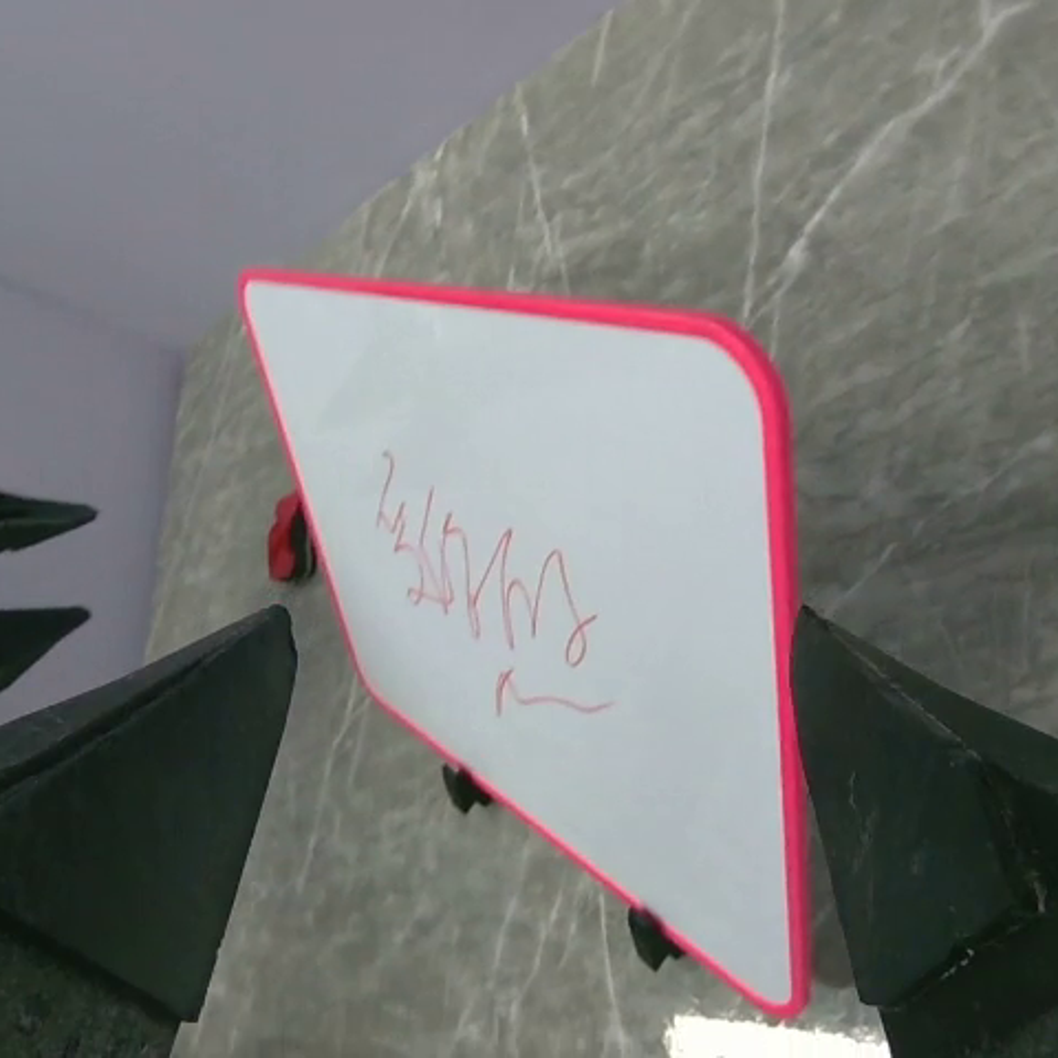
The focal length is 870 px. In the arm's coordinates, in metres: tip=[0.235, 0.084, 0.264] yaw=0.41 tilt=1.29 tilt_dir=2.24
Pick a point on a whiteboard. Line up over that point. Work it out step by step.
Whiteboard: at (543, 483)
Where the gripper would land: (1016, 727)
Gap right in the picture ≈ -0.099 m
Gap up in the picture ≈ 0.080 m
Picture right, in the arm's axes = (cos(yaw), sin(yaw)) = (cos(0.41), sin(0.41)) = (0.917, 0.399)
Picture up, in the arm's axes = (-sin(yaw), cos(yaw)) = (-0.399, 0.917)
Move = gap right × picture right + gap up × picture up = -0.099 × (0.917, 0.399) + 0.080 × (-0.399, 0.917) = (-0.123, 0.034) m
Target = tip + move = (0.235, 0.084) + (-0.123, 0.034) = (0.112, 0.118) m
Length of the move = √((-0.123)² + 0.034²) = 0.128 m
Lined up before moving (within 0.02 m)? 0.128 ≥ 0.02, so no
